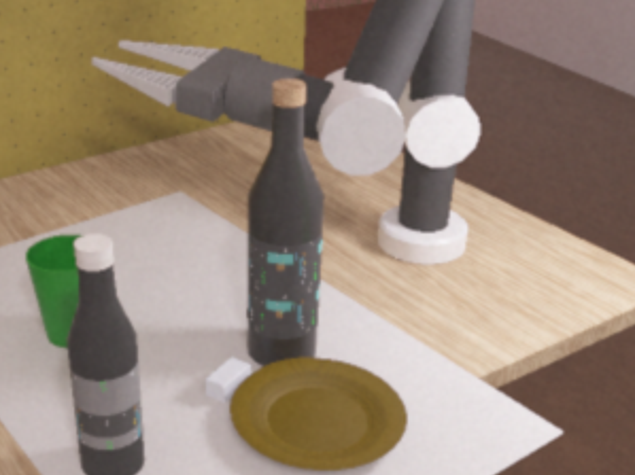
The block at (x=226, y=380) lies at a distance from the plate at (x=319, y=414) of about 98 mm.
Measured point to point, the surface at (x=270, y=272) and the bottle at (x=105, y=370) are 225 mm apart.
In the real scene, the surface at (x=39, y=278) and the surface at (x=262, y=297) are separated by 235 mm, point to point.
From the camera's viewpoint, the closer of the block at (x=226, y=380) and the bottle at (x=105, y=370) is the bottle.
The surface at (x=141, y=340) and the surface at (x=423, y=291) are 346 mm apart.
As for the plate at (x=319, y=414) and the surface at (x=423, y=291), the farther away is the surface at (x=423, y=291).
